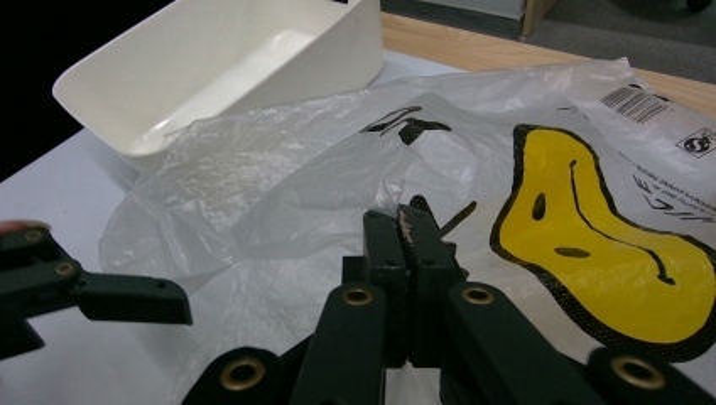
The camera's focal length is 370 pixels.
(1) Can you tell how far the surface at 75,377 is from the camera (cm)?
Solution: 26.0 centimeters.
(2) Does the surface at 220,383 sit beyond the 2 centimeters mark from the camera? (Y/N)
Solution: Y.
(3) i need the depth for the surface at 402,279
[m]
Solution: 0.078 meters.
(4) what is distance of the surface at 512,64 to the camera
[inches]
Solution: 15.6 inches.
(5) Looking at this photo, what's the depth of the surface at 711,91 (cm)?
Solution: 32.7 centimeters.
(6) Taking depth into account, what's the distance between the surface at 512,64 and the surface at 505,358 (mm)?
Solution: 412 millimeters.
